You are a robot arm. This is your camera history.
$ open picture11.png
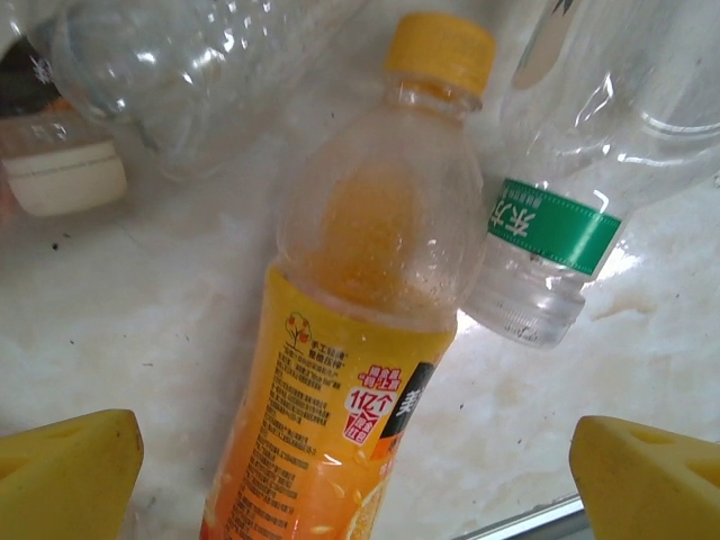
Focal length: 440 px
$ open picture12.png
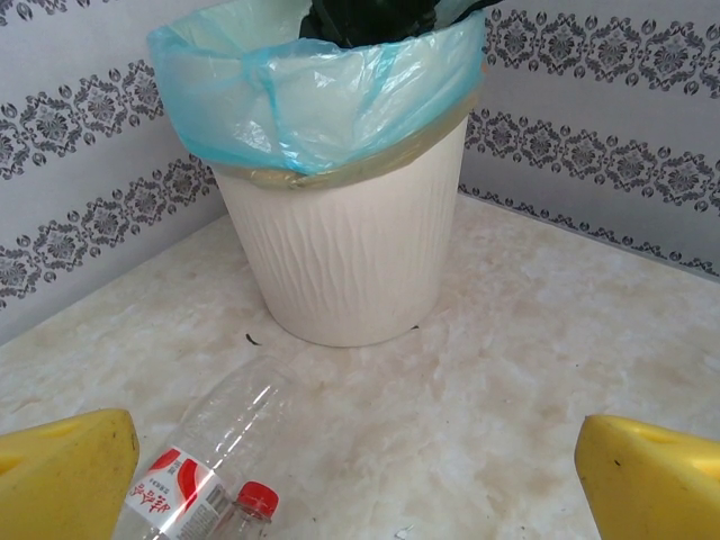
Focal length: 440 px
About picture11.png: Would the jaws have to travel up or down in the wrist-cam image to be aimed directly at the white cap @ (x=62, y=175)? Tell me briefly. The gripper should go up.
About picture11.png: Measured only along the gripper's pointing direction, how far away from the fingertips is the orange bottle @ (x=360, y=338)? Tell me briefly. 1.1 inches.
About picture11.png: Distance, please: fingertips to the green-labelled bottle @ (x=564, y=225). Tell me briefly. Approximately 3.5 inches.
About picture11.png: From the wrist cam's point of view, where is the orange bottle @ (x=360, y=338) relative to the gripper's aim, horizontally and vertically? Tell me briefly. You'd go 0.0 inches right and 0.2 inches up.
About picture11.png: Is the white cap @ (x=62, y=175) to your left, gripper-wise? Yes.
